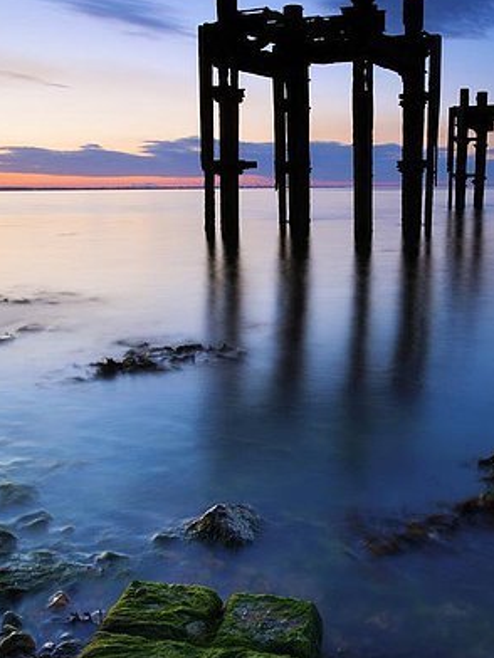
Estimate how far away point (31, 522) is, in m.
4.777
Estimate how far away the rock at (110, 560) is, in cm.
428.1
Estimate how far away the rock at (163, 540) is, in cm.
453.5
